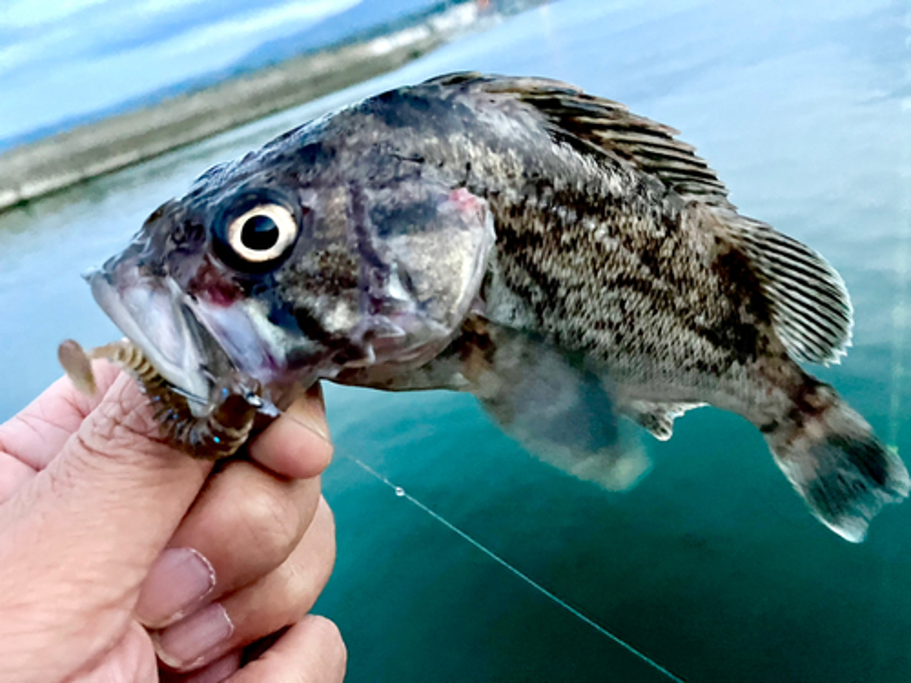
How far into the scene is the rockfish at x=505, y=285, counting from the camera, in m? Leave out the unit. 0.162
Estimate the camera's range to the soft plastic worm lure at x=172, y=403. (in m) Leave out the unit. 0.135
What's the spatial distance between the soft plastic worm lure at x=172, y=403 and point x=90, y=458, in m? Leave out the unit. 0.031
